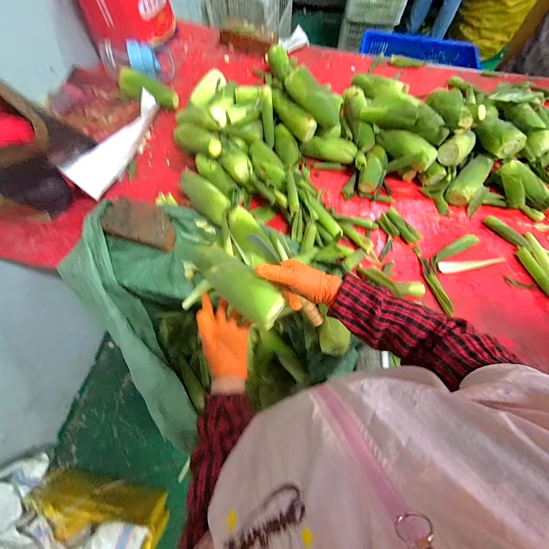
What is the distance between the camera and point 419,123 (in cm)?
65.6

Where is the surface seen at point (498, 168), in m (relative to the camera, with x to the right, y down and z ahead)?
(0.674, -0.318, 0.718)

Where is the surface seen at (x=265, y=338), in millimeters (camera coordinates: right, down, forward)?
(-28, 203, 760)

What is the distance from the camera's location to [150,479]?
1.153 meters

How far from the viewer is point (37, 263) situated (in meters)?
0.645

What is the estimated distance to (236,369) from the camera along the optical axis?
0.417m

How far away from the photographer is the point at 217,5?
1.617 meters

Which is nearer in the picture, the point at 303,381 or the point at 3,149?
the point at 3,149

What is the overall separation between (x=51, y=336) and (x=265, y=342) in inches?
36.31

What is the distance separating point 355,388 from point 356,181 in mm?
653

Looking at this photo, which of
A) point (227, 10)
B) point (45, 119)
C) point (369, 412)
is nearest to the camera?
point (369, 412)

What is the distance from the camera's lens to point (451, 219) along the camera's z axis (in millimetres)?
712

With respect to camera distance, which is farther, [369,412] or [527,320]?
[527,320]

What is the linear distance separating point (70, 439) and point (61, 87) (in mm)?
1468

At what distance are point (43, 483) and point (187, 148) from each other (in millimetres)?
1327

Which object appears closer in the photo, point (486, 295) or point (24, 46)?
point (486, 295)

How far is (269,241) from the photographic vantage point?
2.058 ft

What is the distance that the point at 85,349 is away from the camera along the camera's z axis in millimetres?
1151

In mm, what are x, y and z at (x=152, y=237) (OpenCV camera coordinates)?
(-319, -98, 625)

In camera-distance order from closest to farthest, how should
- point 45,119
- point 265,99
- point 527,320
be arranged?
point 45,119 → point 527,320 → point 265,99

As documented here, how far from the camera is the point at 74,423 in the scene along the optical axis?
1.150 meters

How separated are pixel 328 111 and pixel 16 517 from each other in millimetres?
1661

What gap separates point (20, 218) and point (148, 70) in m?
0.647
